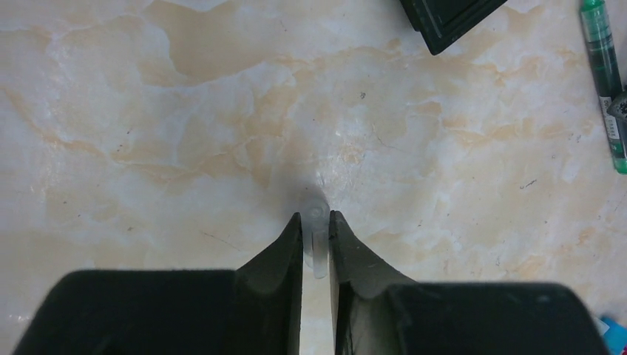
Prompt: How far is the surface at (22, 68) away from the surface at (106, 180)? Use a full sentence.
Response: The distance of the surface at (22, 68) from the surface at (106, 180) is about 1.8 inches.

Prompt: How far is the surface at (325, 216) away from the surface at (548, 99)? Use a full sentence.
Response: The distance of the surface at (325, 216) from the surface at (548, 99) is about 5.5 inches.

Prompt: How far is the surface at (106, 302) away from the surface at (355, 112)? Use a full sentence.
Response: The distance of the surface at (106, 302) from the surface at (355, 112) is about 5.0 inches.

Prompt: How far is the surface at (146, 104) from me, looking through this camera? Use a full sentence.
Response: Measured from the camera, the surface at (146, 104) is 4.8 inches away.

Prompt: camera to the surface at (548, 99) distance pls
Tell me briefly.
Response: The surface at (548, 99) is at a depth of 6.9 inches.

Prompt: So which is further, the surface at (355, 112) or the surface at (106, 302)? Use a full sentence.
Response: Depth comparison of the surface at (355, 112) and the surface at (106, 302): the farther is the surface at (355, 112).

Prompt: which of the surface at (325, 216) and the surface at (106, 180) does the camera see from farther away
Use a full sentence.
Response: As for the surface at (325, 216) and the surface at (106, 180), the farther away is the surface at (325, 216).

